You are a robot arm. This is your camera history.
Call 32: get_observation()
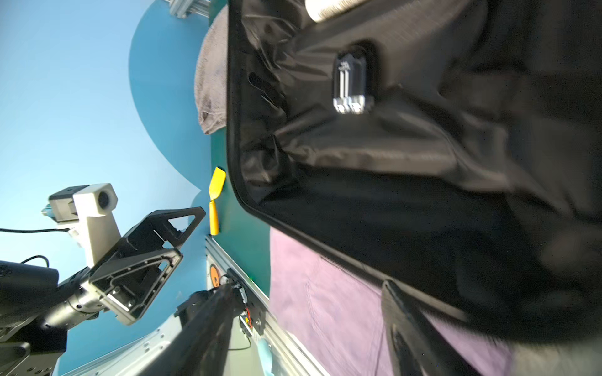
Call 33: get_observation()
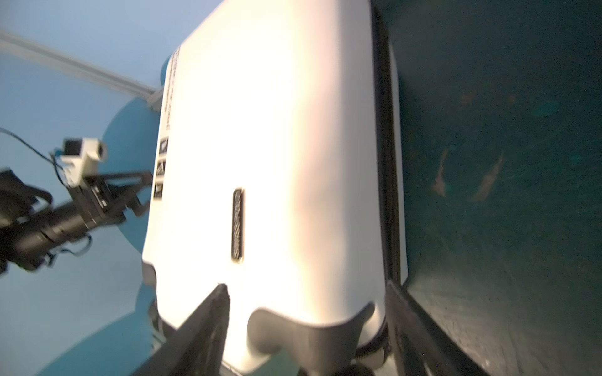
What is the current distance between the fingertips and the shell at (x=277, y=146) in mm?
Distance from the claw tips to the shell at (x=277, y=146) is estimated at 95 mm.
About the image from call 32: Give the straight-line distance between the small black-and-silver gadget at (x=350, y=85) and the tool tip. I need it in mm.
From the fingertips, the distance to the small black-and-silver gadget at (x=350, y=85) comes to 220 mm.
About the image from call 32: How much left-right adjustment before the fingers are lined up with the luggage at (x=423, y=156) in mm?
In the left-right direction, the luggage at (x=423, y=156) is displaced from the claw by 119 mm to the right.
